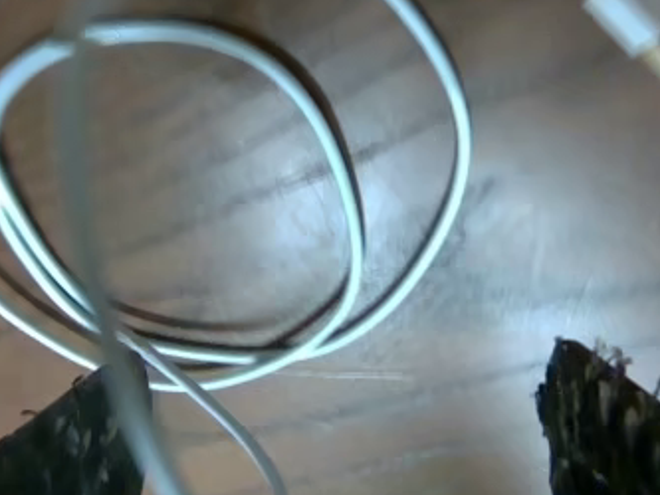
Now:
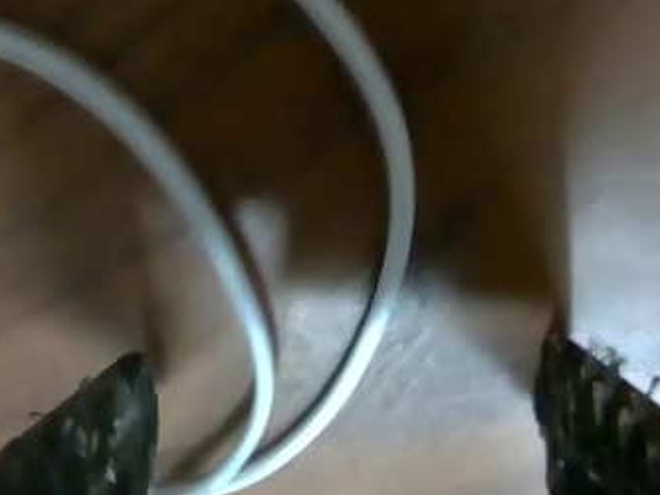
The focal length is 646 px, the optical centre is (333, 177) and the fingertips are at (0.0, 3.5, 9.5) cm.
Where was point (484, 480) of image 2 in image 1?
[482, 367]
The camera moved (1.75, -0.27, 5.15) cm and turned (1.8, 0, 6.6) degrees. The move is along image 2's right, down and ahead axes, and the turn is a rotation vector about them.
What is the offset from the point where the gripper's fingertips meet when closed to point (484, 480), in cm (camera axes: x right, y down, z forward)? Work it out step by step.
In image 1: (482, 367)
Lens distortion: small
Corrected for the turn = (482, 367) rotated by (-1.8, 0, -6.6) degrees = (506, 371)
Disparity in y = 371 − 480 = -109 px
Pixels from centre = 371 − 177 = 194 px
Depth = (focal length × move down − pixels from centre × move ahead) / disparity = (646 × (-0.27) − 194 × 5.15) / (-109) = (-174.42 − 999.1) / (-109) = -1173.52 / (-109) = 10.8 cm
Right of the camera = (x − centre x) × depth / focal length = (484 − 333) × 10.8 / 646 = 2.5 cm
Down from the camera = (y − centre y) × depth / focal length = (480 − 177) × 10.8 / 646 = 5.1 cm
From the fingertips = (right, down, depth) − fingertips = (2.5, 5.1, 10.8) − (0.0, 3.5, 9.5) = (2.5, 1.6, 1.3) cm
Between the fingers? no
